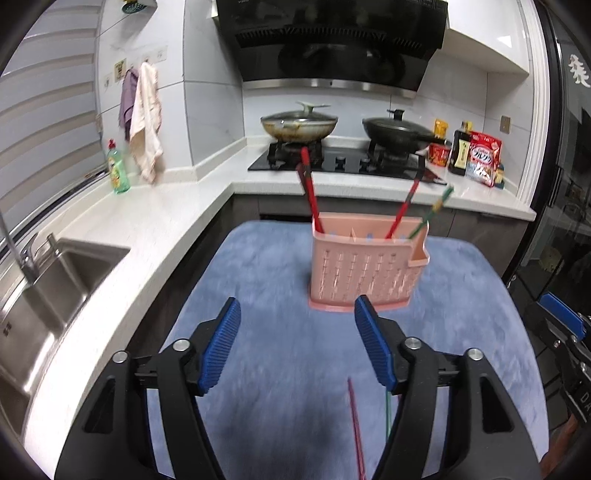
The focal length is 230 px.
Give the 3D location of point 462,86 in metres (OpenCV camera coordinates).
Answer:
(0.958, -0.885, 0.812)

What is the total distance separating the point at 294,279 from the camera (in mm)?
426

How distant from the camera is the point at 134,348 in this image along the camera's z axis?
284mm

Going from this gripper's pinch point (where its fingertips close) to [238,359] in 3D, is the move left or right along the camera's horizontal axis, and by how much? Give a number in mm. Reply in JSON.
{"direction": "left", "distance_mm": 83}

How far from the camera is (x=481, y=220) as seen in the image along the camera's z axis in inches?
26.69

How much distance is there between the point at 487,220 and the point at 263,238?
0.861m

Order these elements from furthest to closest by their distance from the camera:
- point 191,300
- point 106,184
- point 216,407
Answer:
point 106,184, point 191,300, point 216,407

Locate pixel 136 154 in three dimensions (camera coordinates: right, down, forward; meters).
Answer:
(-0.563, -0.301, 0.614)

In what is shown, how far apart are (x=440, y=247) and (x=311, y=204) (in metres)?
0.412

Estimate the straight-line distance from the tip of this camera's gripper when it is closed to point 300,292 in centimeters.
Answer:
27.4

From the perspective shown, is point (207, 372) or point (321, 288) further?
point (321, 288)

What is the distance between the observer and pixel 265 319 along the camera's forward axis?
0.349m

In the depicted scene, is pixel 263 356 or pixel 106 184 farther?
pixel 106 184

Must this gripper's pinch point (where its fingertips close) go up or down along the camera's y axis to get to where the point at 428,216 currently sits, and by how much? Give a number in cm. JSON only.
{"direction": "up", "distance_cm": 6.5}

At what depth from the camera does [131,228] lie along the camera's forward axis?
474 mm

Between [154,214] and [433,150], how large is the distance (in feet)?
4.040

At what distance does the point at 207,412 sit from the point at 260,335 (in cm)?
14.6

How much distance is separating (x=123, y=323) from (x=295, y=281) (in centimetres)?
31.6

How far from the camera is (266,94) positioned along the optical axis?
1.024 m

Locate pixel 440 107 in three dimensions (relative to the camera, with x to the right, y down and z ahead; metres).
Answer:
(0.814, -0.745, 0.925)

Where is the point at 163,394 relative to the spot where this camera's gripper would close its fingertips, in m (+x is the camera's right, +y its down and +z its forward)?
(-0.039, 0.011, -0.084)

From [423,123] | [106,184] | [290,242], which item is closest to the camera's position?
[290,242]

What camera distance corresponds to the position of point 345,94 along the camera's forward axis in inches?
38.87

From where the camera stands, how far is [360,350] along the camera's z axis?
0.301 meters

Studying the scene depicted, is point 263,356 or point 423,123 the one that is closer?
point 263,356

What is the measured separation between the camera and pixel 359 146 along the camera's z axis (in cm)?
111.1

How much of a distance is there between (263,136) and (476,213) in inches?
43.68
